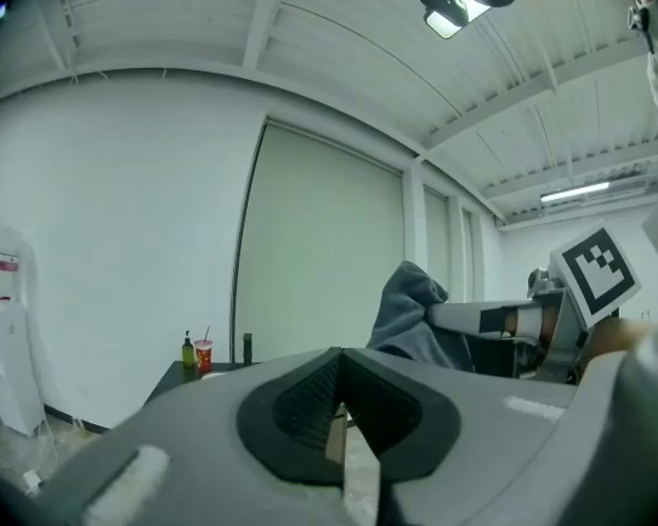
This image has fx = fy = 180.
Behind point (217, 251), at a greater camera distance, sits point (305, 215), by 1.4 feet.
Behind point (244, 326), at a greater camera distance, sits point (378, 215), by 1.8 feet.
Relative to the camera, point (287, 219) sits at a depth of 4.3 feet.
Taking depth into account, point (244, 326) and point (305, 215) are 3.0 feet apart.
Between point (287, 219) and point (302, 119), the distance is 2.9 feet.
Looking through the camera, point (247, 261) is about 3.9 feet away.
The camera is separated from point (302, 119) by 4.1 feet.
